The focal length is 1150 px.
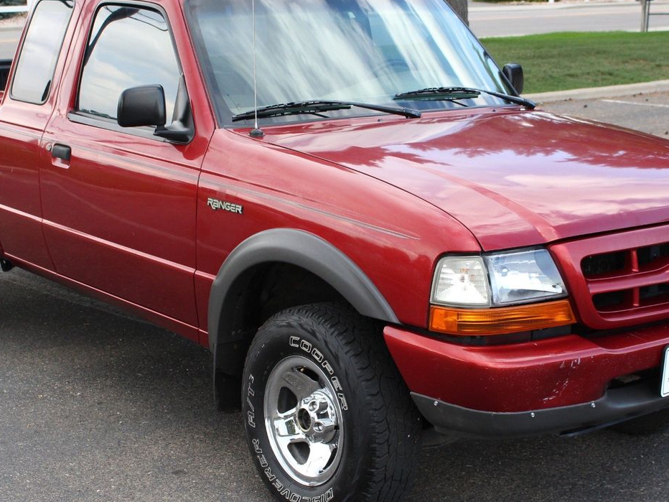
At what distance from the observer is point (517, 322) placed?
3.47 metres

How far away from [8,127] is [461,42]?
2155mm

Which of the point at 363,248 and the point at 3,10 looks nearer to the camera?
the point at 363,248

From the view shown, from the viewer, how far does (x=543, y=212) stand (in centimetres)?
357

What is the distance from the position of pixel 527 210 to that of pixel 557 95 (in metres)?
12.5

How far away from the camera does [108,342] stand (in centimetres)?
611

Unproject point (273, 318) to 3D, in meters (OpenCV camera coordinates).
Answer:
(-0.21, 0.24, 4.03)

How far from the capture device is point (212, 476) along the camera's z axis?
443 cm

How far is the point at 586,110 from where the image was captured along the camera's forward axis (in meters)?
14.9

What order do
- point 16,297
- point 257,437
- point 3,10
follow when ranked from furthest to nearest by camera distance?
1. point 3,10
2. point 16,297
3. point 257,437

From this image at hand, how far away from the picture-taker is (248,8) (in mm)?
4755

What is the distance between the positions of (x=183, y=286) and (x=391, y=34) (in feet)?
4.73

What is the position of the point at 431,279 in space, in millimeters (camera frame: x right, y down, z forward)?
(292, 85, 3477)

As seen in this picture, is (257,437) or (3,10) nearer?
(257,437)

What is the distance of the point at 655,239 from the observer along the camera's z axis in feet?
12.0

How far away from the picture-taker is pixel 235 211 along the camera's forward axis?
415cm

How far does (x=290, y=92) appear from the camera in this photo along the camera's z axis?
14.9 feet

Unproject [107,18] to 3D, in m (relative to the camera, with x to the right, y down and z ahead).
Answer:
(-1.00, -1.03, 5.07)

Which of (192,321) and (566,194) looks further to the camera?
(192,321)

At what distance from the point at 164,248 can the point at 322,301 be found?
29.1 inches

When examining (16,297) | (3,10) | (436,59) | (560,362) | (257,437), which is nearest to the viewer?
(560,362)

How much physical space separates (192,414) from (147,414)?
20cm

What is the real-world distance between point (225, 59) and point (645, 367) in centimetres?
202
